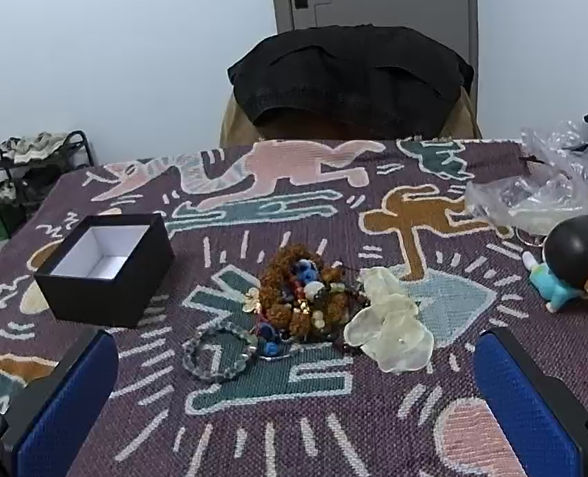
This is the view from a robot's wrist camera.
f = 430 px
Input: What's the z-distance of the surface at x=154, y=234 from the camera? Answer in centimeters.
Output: Its depth is about 42.4 centimeters.
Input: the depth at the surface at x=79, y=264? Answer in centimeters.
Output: Roughly 44.1 centimeters.
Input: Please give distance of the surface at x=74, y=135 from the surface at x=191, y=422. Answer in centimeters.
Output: Around 197.8 centimeters, point to point.
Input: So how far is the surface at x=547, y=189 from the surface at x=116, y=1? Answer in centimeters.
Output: I get 188.9 centimeters.
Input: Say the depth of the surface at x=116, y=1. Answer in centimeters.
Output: It's about 157.1 centimeters away.
